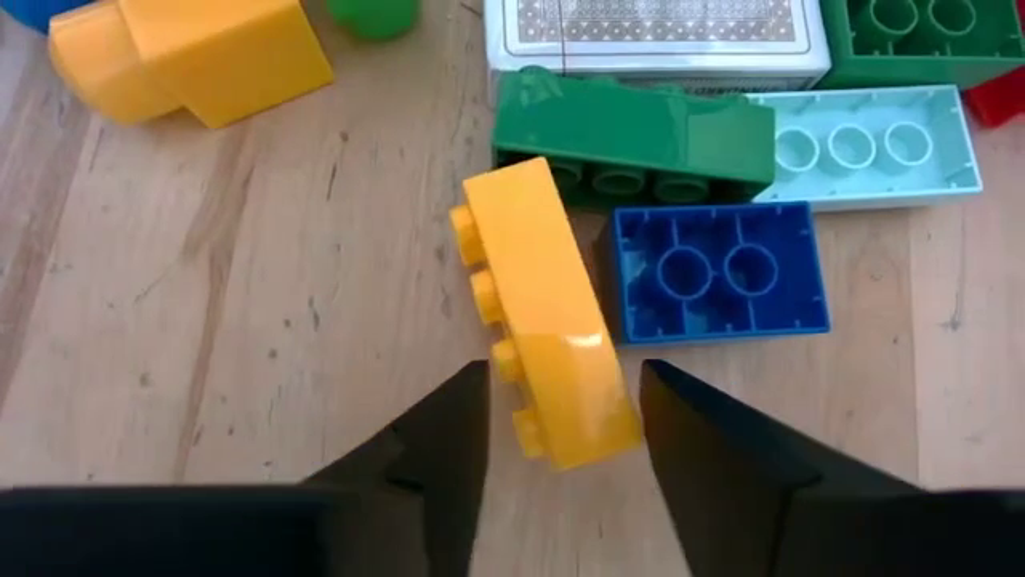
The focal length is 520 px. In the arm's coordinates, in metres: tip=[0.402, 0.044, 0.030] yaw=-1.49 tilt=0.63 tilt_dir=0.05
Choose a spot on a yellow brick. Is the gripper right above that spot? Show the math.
Yellow brick: at (537, 313)
Spot straight below the gripper: (564, 378)
Error right in the picture ≈ -0.006 m
Error up in the picture ≈ 0.013 m
Picture right, in the arm's axes = (cos(yaw), sin(yaw)) = (cos(-1.49), sin(-1.49)) = (0.081, -0.997)
Picture up, in the arm's axes = (-sin(yaw), cos(yaw)) = (0.997, 0.081)
Move = error right × picture right + error up × picture up = -0.006 × (0.081, -0.997) + 0.013 × (0.997, 0.081) = (0.012, 0.007) m
Goal = tip + move = (0.402, 0.044) + (0.012, 0.007) = (0.414, 0.051) m
Distance to move = √(0.012² + 0.007²) = 0.014 m
Lined up (within 0.02 m)? 0.014 < 0.02, so yes
